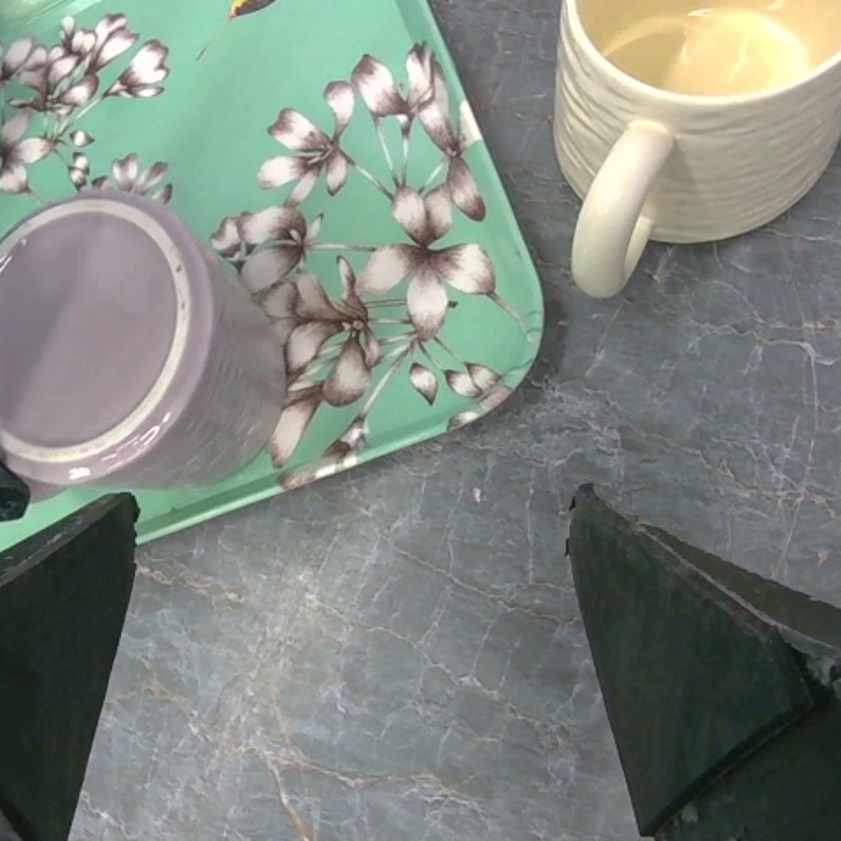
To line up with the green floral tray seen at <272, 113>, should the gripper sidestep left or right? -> left
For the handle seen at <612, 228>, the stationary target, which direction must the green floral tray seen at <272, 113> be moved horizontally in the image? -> right
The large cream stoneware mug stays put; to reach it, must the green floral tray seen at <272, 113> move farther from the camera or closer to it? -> closer
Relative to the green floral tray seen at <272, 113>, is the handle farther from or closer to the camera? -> closer
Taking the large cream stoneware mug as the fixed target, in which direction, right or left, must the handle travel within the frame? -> right
